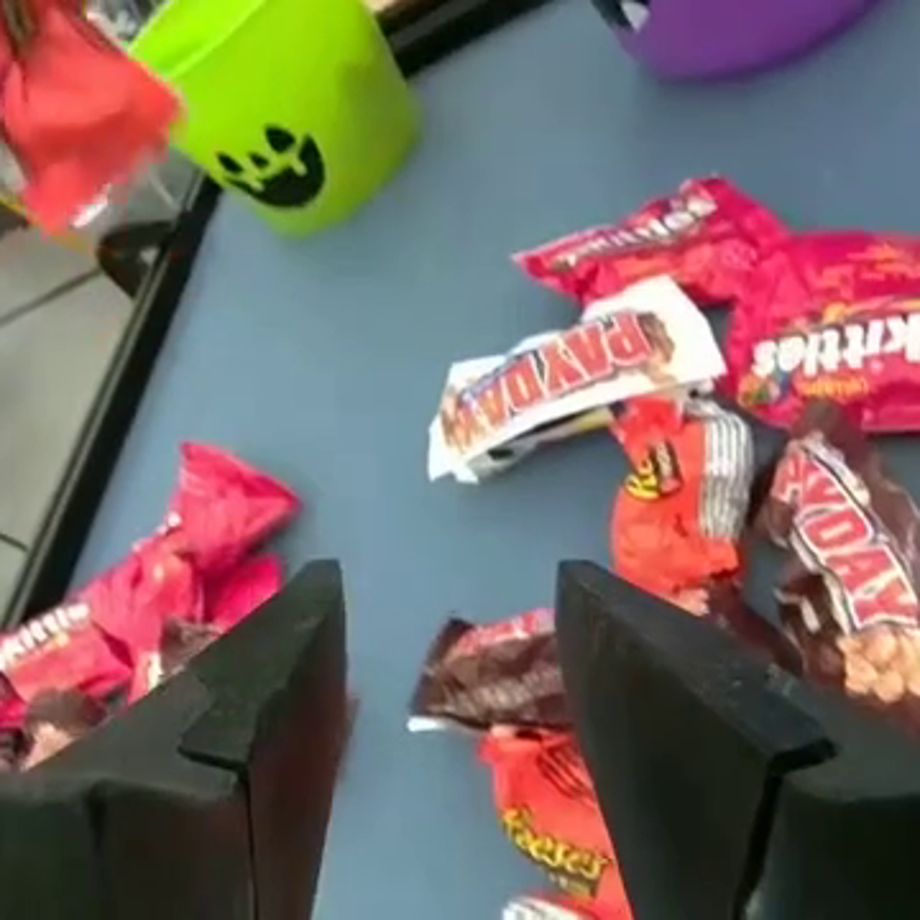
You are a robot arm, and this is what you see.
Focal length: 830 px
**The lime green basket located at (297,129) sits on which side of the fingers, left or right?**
left

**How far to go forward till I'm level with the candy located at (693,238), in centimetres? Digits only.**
19.3

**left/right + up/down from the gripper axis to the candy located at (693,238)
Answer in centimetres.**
right: 9.6 and up: 3.3

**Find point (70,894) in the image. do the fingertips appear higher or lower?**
higher

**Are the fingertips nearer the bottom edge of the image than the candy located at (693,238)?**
yes

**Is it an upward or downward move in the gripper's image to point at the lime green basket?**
up

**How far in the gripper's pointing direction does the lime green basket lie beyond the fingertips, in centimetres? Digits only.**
34.9

